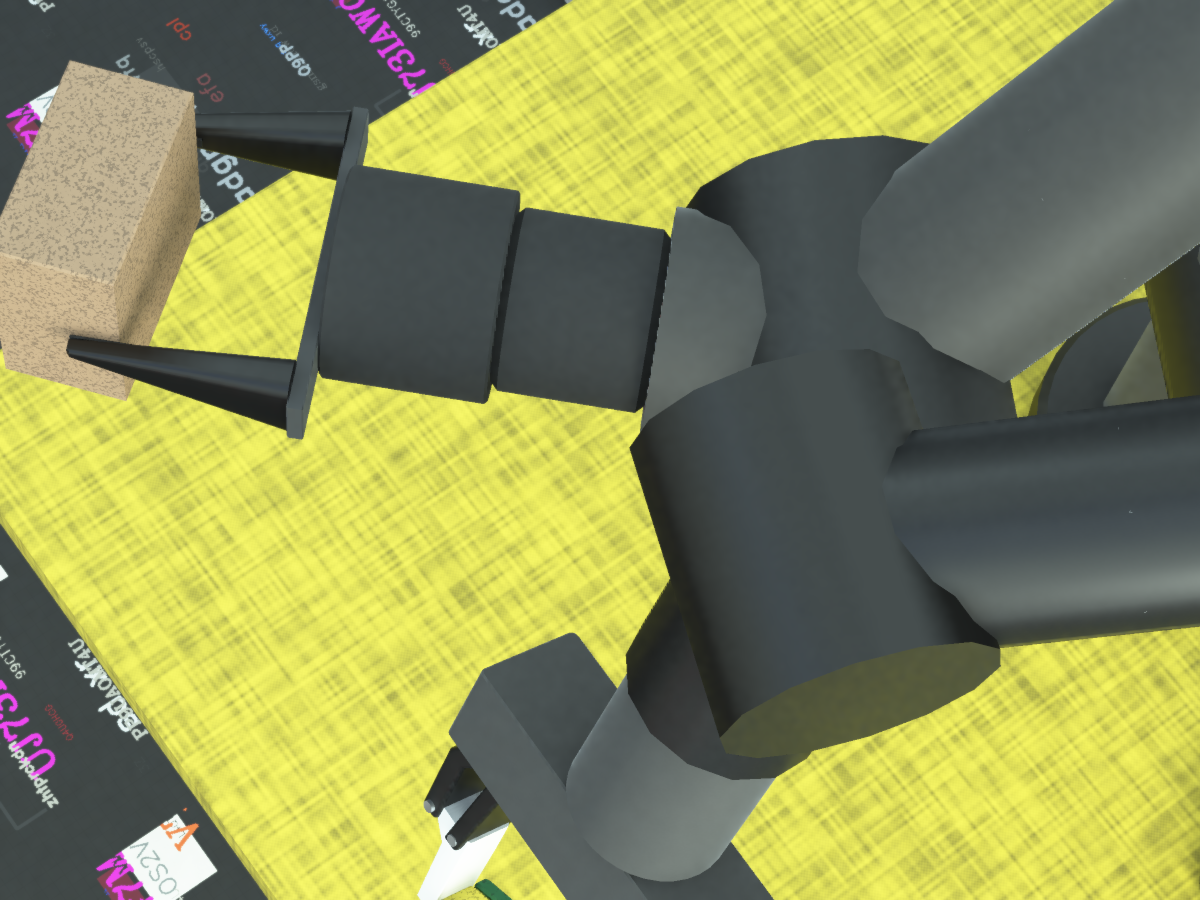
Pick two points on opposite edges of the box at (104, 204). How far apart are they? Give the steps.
True size: about 11.5 cm
Endpoints: (36, 376), (153, 83)
Apparent size = sqrt((153 - 36)^2 + (376 - 83)^2) = 315 px
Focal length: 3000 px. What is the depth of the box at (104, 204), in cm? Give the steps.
Distance = focal length * true size / apparent size = 3000 * 11.5 / 315 = 109.5 cm
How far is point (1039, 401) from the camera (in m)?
1.403
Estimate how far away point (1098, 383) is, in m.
1.405
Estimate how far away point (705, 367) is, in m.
1.038
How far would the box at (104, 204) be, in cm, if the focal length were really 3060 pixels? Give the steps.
Distance = focal length * true size / apparent size = 3060 * 11.5 / 315 = 111.7 cm
